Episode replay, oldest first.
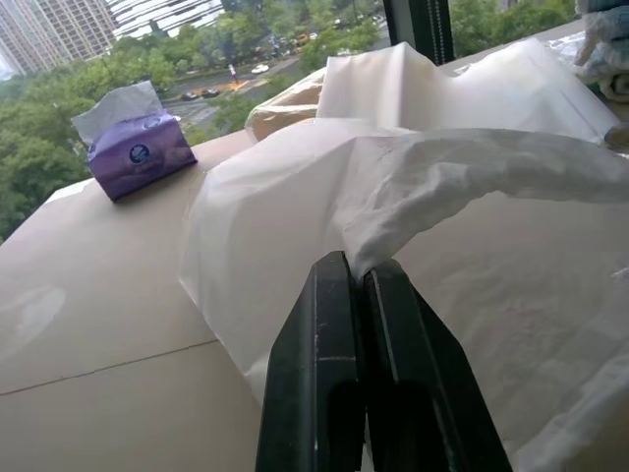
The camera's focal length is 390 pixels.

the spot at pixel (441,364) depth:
6.1cm.
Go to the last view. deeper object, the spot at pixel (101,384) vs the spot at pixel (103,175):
The spot at pixel (103,175).
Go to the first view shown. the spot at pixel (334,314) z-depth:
6.7cm.
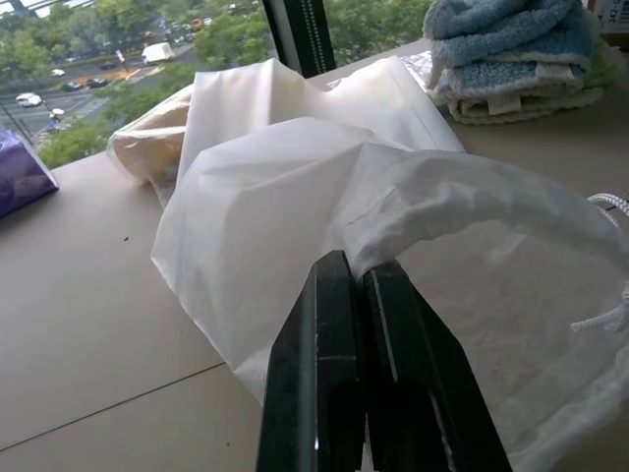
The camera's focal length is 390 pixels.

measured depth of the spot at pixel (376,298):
6.9cm.
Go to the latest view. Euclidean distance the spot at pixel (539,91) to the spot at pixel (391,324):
29.7cm.
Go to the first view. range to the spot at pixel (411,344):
6.3cm.
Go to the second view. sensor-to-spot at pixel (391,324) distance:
6.5cm.
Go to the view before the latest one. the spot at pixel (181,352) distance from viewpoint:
22.9cm.
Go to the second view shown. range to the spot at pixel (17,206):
40.8cm.
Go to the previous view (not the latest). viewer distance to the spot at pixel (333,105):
34.6cm.
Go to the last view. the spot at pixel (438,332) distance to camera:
6.5cm.
